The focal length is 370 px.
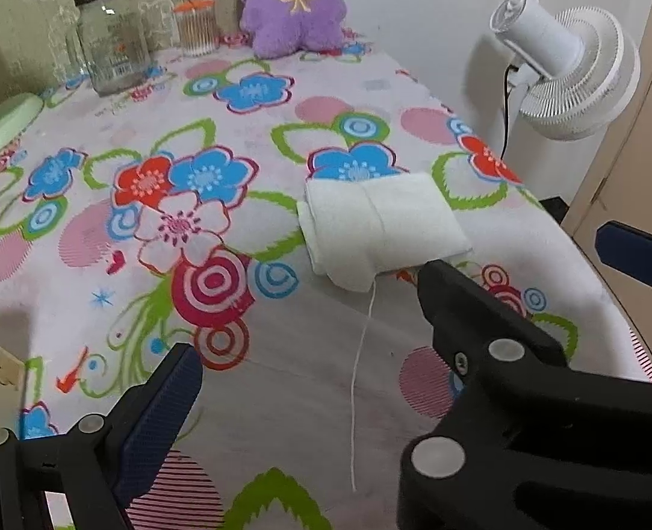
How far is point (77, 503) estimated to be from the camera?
0.159ft

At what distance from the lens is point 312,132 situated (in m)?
0.295

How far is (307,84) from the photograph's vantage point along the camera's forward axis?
1.158 ft

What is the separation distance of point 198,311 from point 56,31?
54.1 cm

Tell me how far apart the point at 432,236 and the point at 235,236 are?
0.388ft

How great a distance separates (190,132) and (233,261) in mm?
162

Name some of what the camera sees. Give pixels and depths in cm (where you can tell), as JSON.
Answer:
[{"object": "folded white cloth", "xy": [380, 229], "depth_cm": 19.0}, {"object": "glass jar", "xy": [109, 43]}, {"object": "flowered tablecloth", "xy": [211, 126], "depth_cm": 30.7}, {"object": "purple plush animal", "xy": [287, 0], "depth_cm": 36.1}]

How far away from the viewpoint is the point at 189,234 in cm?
22.5

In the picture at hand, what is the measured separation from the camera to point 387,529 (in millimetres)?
127

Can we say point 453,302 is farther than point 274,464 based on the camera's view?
No

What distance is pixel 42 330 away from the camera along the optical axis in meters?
0.181

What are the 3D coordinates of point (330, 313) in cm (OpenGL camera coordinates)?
(0.2, -2.5, -19.2)

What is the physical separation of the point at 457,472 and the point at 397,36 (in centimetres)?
69.2

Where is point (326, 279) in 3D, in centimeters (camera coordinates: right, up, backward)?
(0.0, -0.8, -20.6)

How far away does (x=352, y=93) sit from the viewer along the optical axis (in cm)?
34.2

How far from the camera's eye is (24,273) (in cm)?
20.7

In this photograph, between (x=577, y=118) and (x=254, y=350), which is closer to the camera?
(x=254, y=350)

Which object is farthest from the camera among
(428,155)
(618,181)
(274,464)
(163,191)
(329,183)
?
(618,181)
